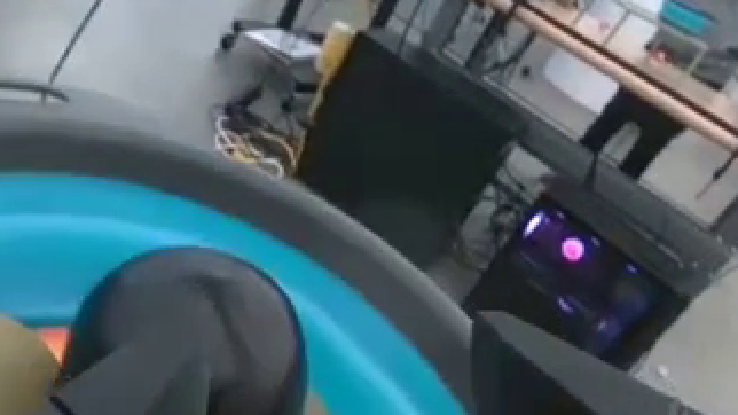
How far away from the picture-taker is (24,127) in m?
0.197

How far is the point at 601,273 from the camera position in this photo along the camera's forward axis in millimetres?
2240

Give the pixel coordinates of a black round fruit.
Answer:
(212, 338)

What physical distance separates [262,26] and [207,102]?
768 mm

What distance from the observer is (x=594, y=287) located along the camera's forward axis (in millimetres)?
2262

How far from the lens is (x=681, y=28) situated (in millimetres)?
2405

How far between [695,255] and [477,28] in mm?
1231

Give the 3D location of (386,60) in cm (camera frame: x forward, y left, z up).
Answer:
(234.1, -4.6, 45.7)

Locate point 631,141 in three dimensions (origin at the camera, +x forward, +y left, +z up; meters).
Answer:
(2.547, -0.850, 0.218)

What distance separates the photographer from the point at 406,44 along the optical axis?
2.463 m

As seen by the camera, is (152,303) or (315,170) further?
(315,170)

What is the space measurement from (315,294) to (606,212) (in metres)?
2.165

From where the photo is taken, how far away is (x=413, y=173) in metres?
2.395

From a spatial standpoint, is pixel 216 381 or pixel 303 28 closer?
pixel 216 381

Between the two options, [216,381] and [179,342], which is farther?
[216,381]

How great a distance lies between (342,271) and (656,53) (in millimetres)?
2544

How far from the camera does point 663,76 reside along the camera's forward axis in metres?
2.375

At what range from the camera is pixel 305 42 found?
3.251 meters
